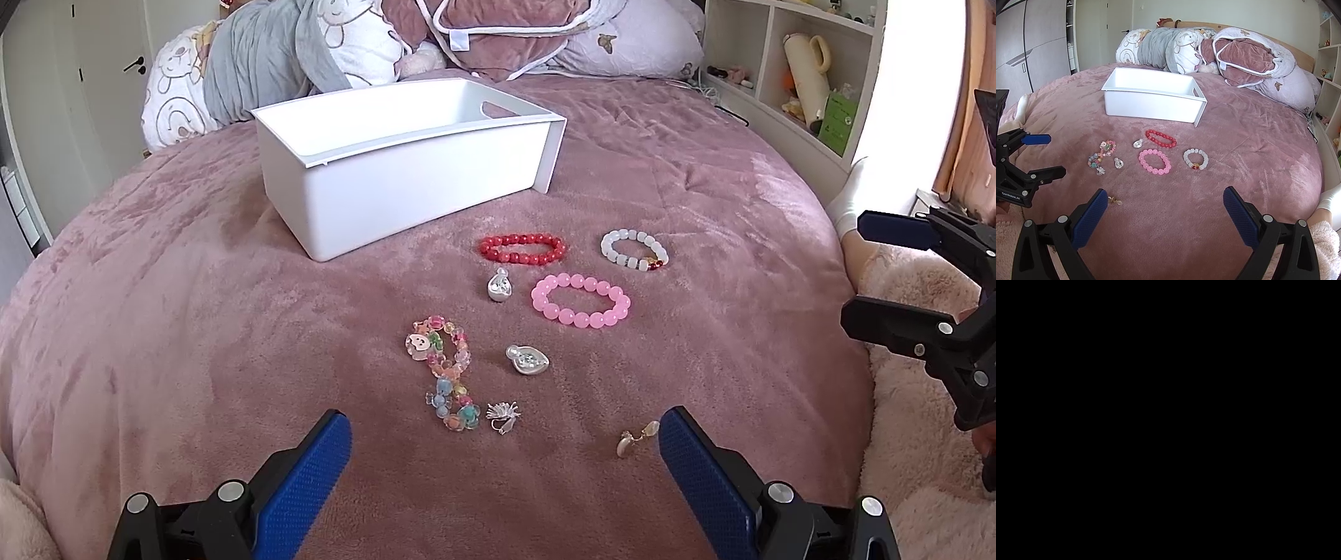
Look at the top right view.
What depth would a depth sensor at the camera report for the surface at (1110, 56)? About 98.0 inches
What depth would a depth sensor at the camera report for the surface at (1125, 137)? About 14.1 inches
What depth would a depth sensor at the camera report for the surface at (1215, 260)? About 6.0 inches
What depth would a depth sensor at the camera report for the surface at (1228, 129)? About 17.5 inches
